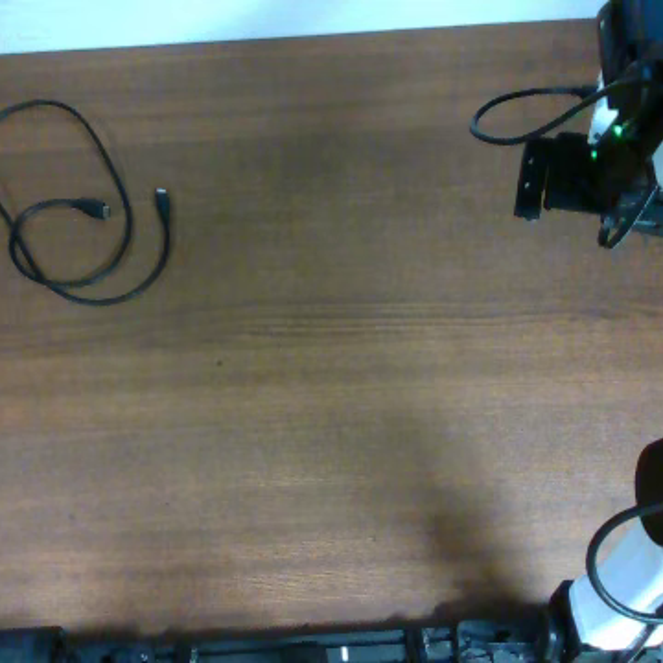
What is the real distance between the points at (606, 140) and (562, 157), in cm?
7.2
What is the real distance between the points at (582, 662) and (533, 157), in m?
0.416
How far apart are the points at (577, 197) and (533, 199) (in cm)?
4.0
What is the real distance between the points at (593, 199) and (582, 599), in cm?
31.9
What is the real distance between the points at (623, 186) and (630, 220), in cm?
5.5
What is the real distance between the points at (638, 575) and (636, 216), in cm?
27.7
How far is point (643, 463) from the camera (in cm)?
52.2
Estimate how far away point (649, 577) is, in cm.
56.2
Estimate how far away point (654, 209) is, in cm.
66.8
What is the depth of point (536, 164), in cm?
70.5
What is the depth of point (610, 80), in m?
0.601
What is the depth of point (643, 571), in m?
0.571
